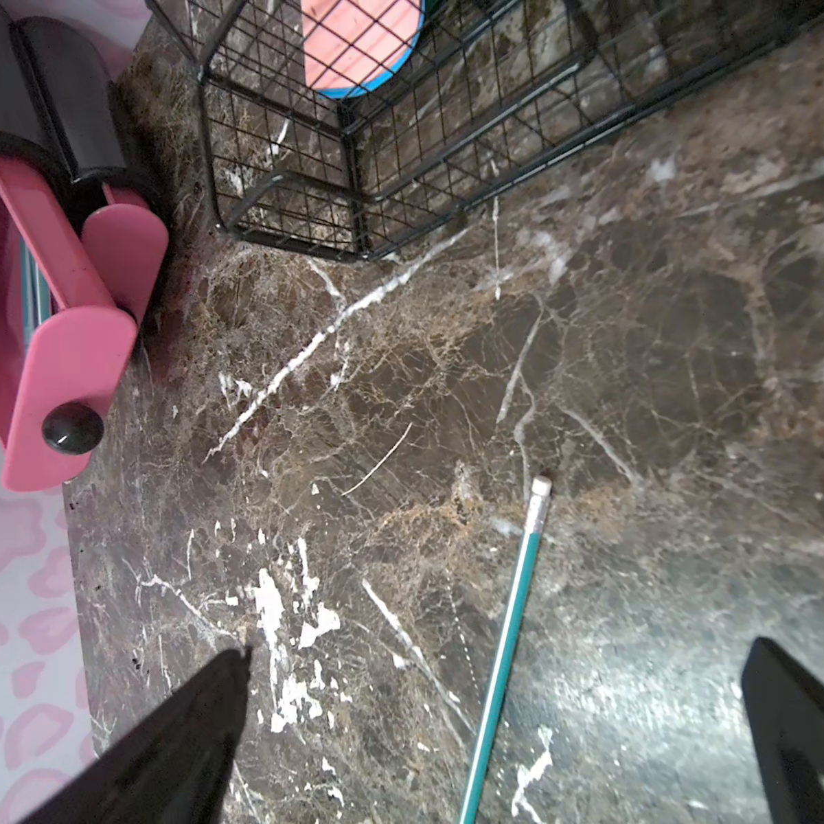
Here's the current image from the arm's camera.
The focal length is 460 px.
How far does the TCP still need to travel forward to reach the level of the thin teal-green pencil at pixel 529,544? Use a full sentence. Along the gripper's pointing direction, the thin teal-green pencil at pixel 529,544 lies ahead of the fingertips by 7.8 cm.
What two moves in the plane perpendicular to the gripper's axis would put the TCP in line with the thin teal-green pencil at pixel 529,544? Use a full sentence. It's 1.8 cm right and 3.5 cm down in the gripper's frame.
